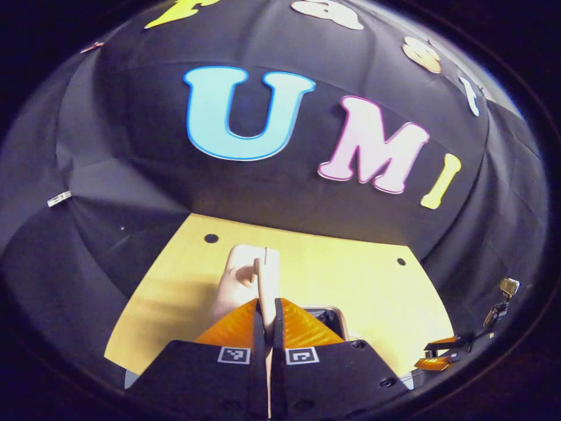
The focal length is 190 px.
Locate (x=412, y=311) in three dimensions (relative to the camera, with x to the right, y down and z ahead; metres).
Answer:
(0.515, 0.431, 0.480)

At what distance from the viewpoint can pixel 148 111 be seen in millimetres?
373

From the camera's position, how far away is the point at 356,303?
1.720ft

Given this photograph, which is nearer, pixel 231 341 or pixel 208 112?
pixel 231 341

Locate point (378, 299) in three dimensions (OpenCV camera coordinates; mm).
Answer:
(363, 362, 538)

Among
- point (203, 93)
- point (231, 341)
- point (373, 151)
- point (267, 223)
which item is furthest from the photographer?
point (267, 223)

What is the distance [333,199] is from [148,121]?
671mm

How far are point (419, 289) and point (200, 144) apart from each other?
3.444 feet

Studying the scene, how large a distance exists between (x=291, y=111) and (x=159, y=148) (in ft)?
1.368

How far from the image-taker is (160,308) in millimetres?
365

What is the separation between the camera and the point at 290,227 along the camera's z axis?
729mm

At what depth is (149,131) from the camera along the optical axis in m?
0.420

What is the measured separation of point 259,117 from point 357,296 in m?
0.706

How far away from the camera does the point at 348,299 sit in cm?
53.6

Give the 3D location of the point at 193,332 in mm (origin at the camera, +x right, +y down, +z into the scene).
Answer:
(-214, 349, 337)

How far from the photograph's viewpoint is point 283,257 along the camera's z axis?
0.672 meters

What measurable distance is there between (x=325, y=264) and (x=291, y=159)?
0.450m

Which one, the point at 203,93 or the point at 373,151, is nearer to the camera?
the point at 203,93

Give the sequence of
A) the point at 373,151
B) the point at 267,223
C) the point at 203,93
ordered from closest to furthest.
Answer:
the point at 203,93 → the point at 373,151 → the point at 267,223

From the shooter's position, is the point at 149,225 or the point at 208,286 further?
the point at 149,225

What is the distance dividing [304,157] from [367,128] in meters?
0.224

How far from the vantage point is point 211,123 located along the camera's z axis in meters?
0.423

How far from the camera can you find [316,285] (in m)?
0.576
